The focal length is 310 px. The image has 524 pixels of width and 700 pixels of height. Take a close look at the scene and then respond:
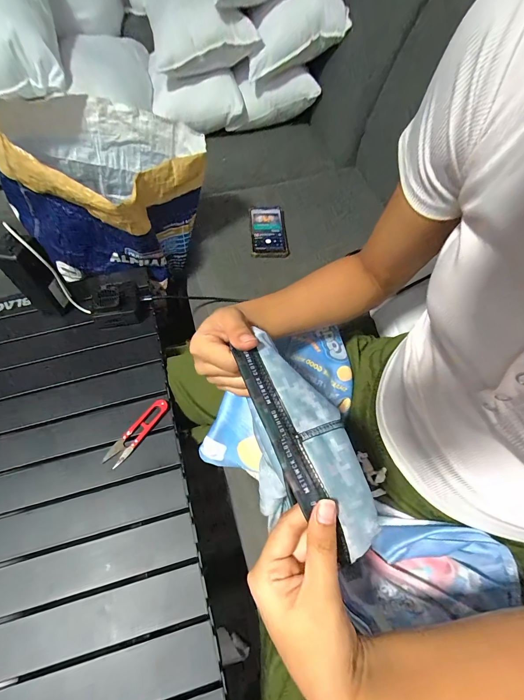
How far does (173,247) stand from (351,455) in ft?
1.959

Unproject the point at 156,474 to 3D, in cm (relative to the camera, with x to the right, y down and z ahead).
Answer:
(-14.7, 17.4, 39.6)

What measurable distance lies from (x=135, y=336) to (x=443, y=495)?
0.482m

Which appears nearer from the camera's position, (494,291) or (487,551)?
(494,291)

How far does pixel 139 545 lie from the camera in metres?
0.348

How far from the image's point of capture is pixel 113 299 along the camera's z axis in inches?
20.06

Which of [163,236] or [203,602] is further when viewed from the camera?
[163,236]

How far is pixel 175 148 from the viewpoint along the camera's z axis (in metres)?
0.631

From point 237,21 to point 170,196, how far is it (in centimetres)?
57.9

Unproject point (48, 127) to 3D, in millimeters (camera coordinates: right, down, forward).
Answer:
(-372, -378, 548)

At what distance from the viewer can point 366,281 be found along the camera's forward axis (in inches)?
15.78

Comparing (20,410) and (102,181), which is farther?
(102,181)

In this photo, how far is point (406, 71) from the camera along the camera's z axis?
2.549 ft

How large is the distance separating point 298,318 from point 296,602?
0.921 ft

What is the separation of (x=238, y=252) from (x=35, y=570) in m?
0.637

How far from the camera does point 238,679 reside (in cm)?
54.2

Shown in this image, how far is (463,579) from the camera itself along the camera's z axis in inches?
11.46

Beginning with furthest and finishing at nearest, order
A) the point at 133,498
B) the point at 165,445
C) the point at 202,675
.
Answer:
the point at 165,445 > the point at 133,498 > the point at 202,675

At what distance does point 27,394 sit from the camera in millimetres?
448

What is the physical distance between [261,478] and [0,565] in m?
0.340

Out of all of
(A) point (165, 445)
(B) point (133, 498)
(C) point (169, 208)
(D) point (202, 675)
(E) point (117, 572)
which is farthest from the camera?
(C) point (169, 208)

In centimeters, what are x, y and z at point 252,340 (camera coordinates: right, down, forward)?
(-0.9, -0.5, 24.3)

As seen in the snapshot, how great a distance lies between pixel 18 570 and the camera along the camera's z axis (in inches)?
12.68
